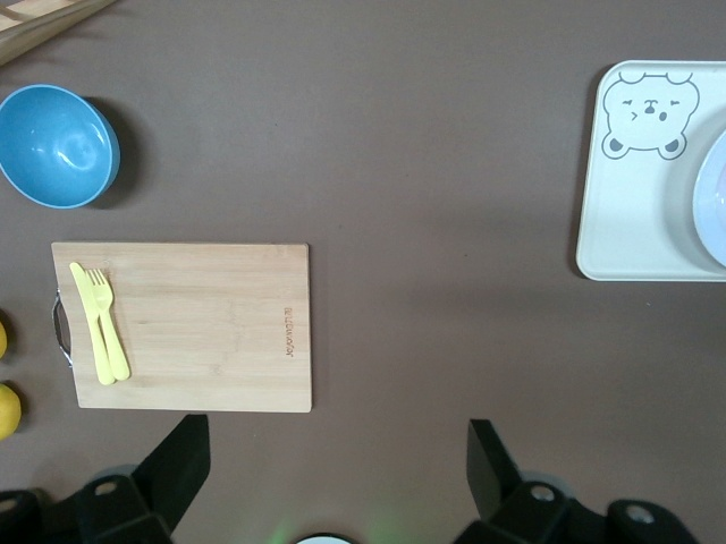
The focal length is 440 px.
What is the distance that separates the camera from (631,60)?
20.30 inches

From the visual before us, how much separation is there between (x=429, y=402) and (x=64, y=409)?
0.527 meters

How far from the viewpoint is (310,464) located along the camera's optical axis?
0.650 meters

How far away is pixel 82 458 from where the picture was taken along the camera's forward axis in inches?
25.60

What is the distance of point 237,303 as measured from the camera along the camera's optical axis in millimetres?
577

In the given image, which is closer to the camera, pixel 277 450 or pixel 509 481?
pixel 509 481

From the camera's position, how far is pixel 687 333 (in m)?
0.599

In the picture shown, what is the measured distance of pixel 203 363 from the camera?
599mm

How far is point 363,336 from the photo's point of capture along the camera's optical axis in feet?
1.974

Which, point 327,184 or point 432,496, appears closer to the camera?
point 327,184

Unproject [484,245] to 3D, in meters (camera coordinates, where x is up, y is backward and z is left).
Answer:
(0.041, -0.572, -0.154)

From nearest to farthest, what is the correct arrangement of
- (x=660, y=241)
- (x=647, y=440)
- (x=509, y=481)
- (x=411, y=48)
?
(x=509, y=481) < (x=411, y=48) < (x=660, y=241) < (x=647, y=440)

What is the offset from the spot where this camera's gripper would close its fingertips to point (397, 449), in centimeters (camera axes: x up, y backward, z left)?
(-19.1, -48.0, -5.6)

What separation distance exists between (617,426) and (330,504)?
44.1cm

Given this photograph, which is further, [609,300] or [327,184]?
[609,300]

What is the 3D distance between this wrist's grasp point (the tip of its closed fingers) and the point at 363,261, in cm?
42.1

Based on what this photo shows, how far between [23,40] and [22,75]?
4.2cm

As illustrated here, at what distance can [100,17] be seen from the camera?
0.507 metres

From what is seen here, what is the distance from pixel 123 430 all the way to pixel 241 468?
0.592ft

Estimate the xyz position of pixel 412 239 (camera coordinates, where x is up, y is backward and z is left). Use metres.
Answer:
(0.048, -0.570, -0.059)

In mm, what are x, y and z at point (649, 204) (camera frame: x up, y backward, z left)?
(92, -555, -360)

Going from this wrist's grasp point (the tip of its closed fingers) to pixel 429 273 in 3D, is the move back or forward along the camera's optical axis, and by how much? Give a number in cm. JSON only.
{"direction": "forward", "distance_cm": 41.7}

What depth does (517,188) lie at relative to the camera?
1.820ft

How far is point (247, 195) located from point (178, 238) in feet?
0.356

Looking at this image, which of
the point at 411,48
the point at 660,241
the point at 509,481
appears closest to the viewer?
the point at 509,481

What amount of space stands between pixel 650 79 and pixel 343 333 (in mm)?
493

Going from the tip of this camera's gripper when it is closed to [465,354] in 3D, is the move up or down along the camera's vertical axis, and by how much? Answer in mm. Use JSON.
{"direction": "down", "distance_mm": 45}
